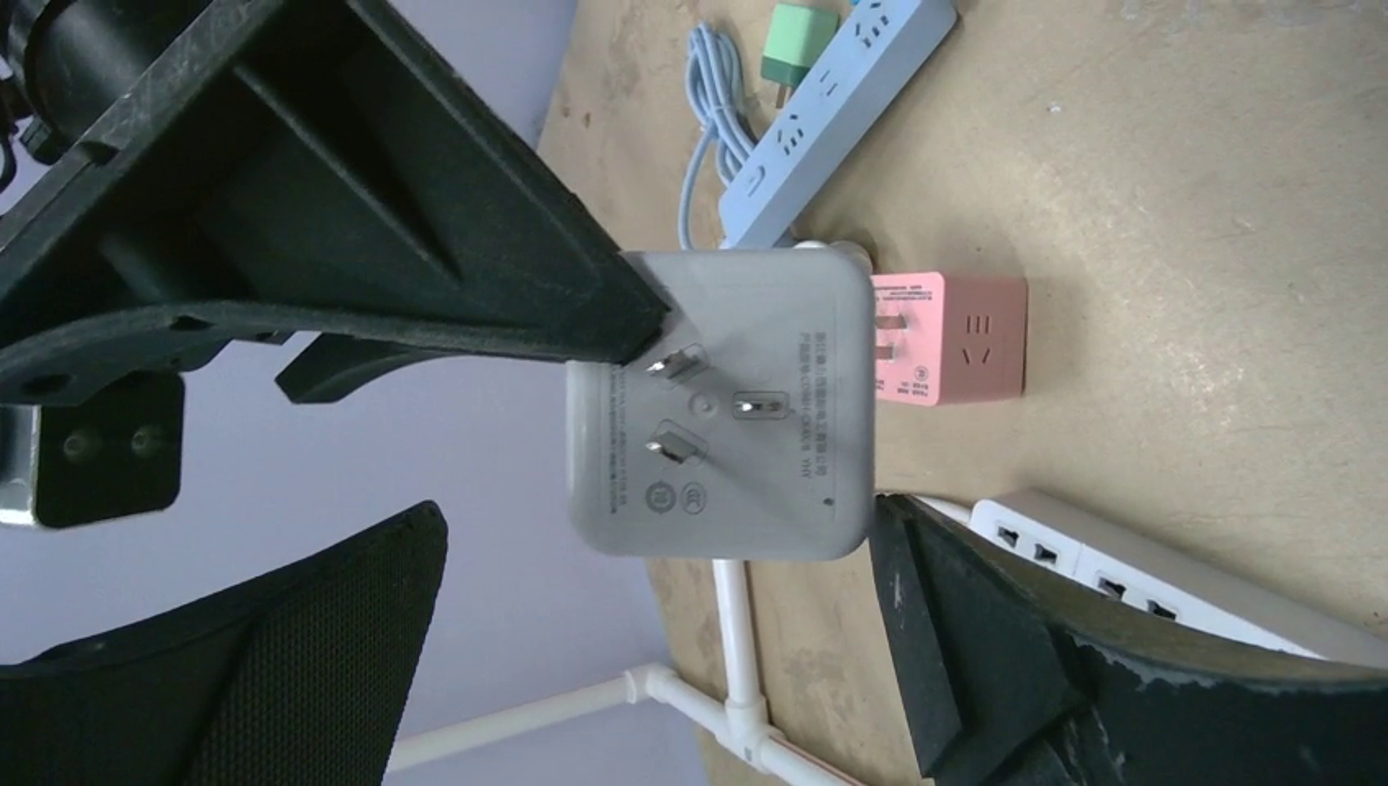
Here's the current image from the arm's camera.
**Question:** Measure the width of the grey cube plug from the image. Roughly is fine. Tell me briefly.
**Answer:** The real-world width of the grey cube plug is close to 5 centimetres.

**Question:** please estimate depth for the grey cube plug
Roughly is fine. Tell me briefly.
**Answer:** The z-distance from the camera to the grey cube plug is 12 centimetres.

